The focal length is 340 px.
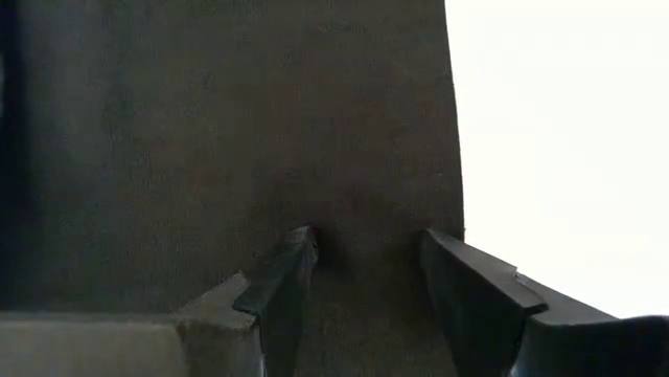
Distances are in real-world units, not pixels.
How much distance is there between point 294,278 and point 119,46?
10.4 cm

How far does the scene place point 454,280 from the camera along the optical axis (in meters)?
0.084

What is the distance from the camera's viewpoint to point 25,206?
12.0cm

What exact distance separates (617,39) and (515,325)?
0.120 metres

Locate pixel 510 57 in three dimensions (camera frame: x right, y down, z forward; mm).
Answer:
(62, -49, 121)

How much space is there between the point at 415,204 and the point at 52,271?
131 mm

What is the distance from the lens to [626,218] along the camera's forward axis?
0.121 metres

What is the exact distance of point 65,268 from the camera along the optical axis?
12.0cm

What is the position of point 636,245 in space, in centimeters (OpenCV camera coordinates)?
(10.8, 1.9, 12.1)

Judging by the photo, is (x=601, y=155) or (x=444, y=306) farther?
(x=601, y=155)

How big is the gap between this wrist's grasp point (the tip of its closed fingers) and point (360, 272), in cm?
1.1

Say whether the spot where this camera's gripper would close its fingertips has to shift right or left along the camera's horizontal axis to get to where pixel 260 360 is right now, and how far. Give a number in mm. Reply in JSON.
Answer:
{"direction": "left", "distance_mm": 24}

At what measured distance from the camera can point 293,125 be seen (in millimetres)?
116

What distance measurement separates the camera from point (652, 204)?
0.120 meters

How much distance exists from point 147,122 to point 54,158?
3.7 centimetres

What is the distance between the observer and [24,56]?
0.118m

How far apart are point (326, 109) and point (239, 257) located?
0.059m

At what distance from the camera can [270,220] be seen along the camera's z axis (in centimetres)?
11.7

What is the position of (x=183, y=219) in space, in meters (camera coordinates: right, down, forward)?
(-0.054, 0.010, 0.118)

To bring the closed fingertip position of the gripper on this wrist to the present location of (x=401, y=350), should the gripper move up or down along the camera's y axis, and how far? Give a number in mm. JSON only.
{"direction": "down", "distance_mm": 36}

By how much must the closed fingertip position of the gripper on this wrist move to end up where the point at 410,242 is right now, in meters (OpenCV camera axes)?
(0.015, -0.002, 0.006)

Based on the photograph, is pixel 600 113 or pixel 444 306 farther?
pixel 600 113

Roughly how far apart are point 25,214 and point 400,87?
0.459 ft

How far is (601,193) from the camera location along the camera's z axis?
121mm
